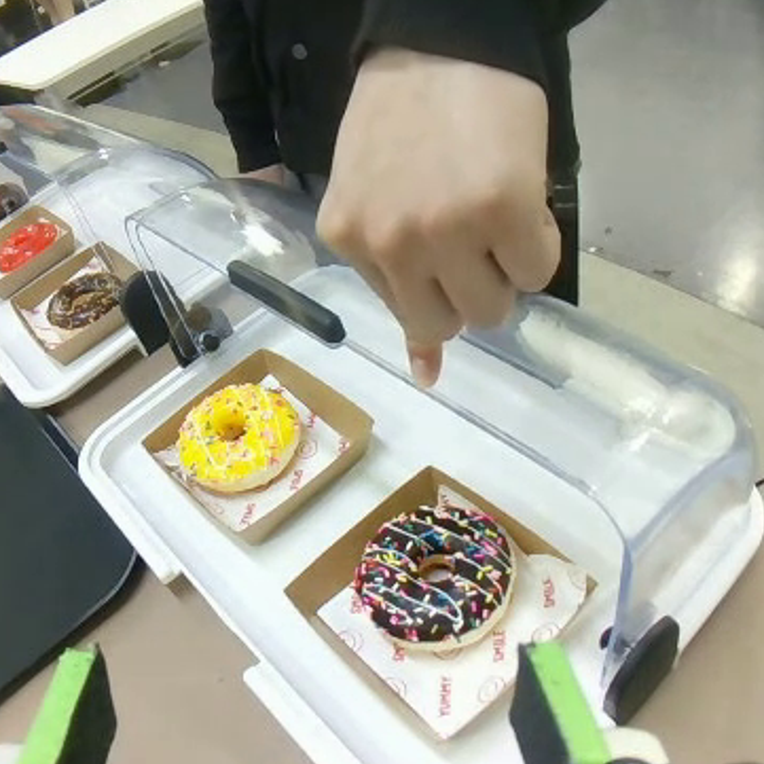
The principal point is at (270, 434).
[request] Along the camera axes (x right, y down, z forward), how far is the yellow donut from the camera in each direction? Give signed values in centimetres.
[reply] (-2.0, 0.2, 57.0)
